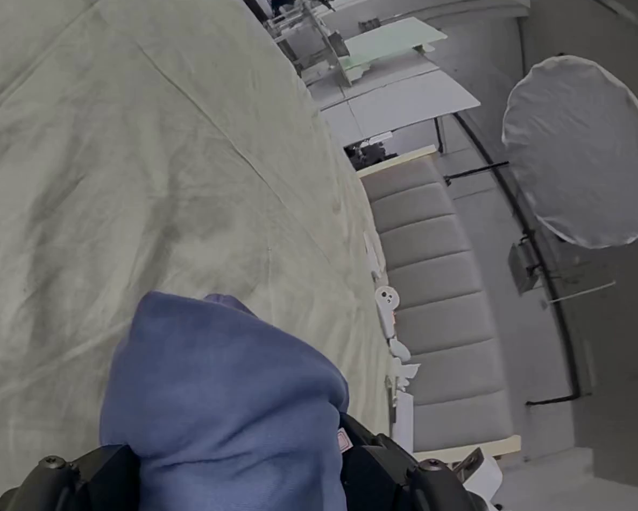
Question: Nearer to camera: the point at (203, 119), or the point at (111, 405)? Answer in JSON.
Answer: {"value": "point at (111, 405)"}

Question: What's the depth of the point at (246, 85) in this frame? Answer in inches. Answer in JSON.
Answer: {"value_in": 12.6}

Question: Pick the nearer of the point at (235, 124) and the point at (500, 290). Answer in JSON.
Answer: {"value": "point at (235, 124)"}

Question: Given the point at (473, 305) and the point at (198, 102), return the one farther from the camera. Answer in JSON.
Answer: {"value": "point at (473, 305)"}

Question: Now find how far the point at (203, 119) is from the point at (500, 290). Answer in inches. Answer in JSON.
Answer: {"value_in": 281.4}

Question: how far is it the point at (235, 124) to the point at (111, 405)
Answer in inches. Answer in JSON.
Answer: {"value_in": 9.5}

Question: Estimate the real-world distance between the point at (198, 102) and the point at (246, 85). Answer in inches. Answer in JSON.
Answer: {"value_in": 5.8}

